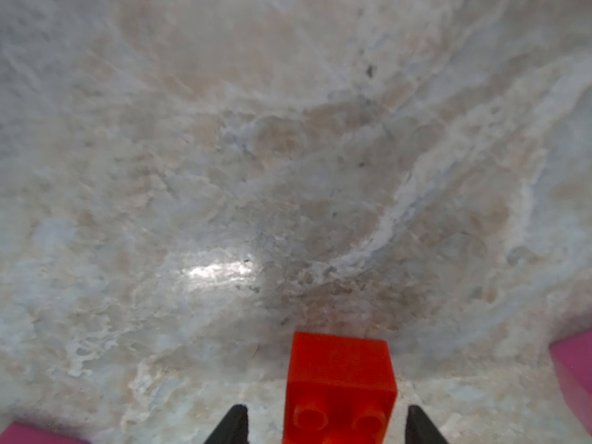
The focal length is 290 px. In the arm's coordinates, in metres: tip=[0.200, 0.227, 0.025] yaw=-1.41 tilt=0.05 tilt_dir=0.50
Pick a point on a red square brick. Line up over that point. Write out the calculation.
Red square brick: pixel (339, 376)
Spot straight below the gripper: (333, 421)
Gap right in the picture ~ 0.001 m
Gap up in the picture ~ 0.021 m
Picture right, in the arm's axes = (cos(yaw), sin(yaw)) = (cos(-1.41), sin(-1.41)) = (0.160, -0.987)
Picture up, in the arm's axes = (-sin(yaw), cos(yaw)) = (0.987, 0.160)
Move = gap right * picture right + gap up * picture up = 0.001 * (0.160, -0.987) + 0.021 * (0.987, 0.160) = (0.021, 0.002) m
Target = tip + move = (0.200, 0.227) + (0.021, 0.002) = (0.221, 0.229) m
Length of the move = sqrt(0.021**2 + 0.002**2) = 0.021 m
Lined up before the move (within 0.02 m)? 0.021 >= 0.02, so no
